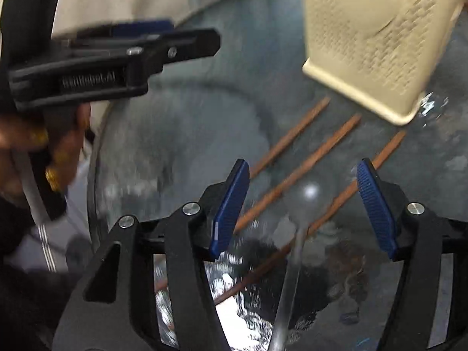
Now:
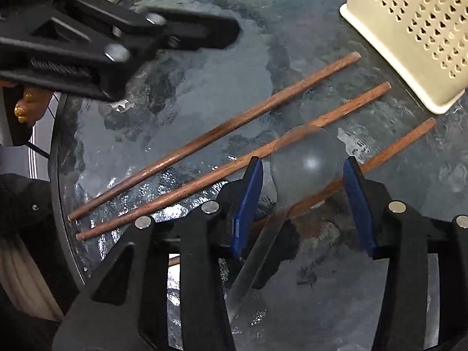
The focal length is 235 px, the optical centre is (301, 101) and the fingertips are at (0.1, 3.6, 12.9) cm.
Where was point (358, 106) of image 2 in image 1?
[339, 139]
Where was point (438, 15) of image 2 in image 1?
[378, 48]
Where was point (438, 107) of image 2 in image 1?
[403, 119]
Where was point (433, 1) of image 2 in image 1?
[372, 38]
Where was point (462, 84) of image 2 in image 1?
[411, 96]
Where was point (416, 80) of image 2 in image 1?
[379, 103]
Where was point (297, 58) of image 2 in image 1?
[281, 116]
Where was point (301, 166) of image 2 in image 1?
[306, 195]
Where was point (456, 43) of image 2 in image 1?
[397, 65]
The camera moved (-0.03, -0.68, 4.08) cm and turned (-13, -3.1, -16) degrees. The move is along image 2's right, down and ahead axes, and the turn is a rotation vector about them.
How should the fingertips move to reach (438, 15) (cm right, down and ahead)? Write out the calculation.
Same point in image 1: (378, 48)
Lens distortion: too large to triangulate
Estimated depth: about 12.4 cm
Right of the camera: about 8.7 cm
Down from the camera: about -5.5 cm
From the fingertips = (right, down, depth) - fingertips = (8.7, -5.5, 12.4) - (0.1, 3.6, 12.9) = (8.6, -9.1, -0.5) cm
Is that point where the fingertips would close? no
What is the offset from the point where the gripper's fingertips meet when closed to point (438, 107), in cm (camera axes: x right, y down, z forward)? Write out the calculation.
Same point in image 1: (403, 119)
Lens distortion: too large to triangulate
Estimated depth: about 16.1 cm
Right of the camera: about 10.7 cm
Down from the camera: about 0.5 cm
From the fingertips = (right, down, depth) - fingertips = (10.7, 0.5, 16.1) - (0.1, 3.6, 12.9) = (10.6, -3.1, 3.2) cm
Is that point where the fingertips would close? no
